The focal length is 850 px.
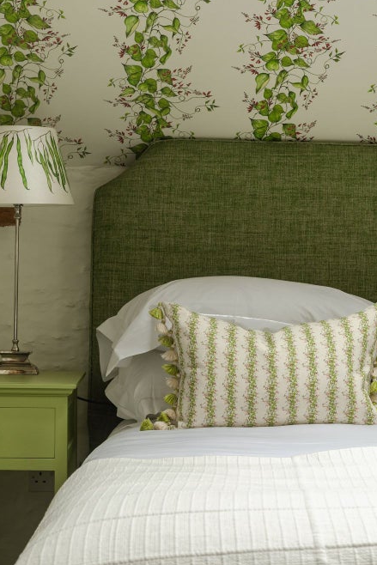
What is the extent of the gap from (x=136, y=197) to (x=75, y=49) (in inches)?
19.1

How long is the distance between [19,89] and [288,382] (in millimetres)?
1301

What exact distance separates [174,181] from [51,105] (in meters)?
0.46

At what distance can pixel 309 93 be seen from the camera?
8.87ft

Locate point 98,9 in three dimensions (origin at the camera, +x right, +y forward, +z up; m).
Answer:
(-0.27, 2.59, 0.81)

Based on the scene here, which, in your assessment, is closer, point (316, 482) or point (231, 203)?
point (316, 482)

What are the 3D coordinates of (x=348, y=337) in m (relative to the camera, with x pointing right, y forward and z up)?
(0.40, 2.15, -0.14)

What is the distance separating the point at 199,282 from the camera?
2.38m

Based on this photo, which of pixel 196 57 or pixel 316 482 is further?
pixel 196 57

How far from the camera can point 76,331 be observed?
2789mm

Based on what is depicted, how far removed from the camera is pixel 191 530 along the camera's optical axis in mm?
1173

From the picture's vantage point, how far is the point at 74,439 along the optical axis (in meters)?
2.51

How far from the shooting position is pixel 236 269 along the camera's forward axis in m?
2.67

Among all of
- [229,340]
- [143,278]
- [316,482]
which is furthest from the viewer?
[143,278]

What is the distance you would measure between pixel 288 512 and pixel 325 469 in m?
0.29

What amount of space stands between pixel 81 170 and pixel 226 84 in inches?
21.3

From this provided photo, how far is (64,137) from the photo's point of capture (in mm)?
2772

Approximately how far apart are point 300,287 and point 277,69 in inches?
28.5

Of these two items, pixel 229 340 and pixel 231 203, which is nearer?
pixel 229 340

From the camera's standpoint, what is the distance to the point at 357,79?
2.69m

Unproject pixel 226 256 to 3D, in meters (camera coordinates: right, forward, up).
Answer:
(0.12, 2.67, 0.08)

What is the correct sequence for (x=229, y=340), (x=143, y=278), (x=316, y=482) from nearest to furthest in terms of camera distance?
(x=316, y=482) → (x=229, y=340) → (x=143, y=278)

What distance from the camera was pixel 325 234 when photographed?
267 centimetres
